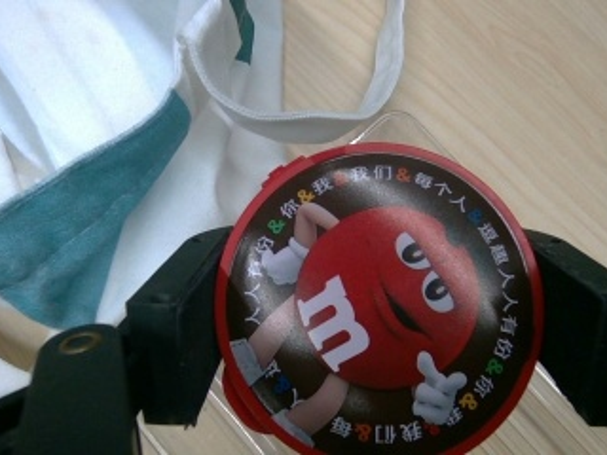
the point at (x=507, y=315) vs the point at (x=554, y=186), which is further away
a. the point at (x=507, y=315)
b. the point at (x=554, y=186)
b.

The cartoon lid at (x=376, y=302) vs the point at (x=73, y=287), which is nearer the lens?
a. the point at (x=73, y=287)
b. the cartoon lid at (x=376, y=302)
b.

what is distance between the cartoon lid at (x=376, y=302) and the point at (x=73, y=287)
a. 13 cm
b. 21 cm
a.

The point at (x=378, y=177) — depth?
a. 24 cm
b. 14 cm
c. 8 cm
c.

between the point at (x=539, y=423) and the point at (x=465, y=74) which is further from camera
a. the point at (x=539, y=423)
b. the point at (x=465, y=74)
b.

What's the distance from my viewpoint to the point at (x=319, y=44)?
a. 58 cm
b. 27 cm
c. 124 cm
b.

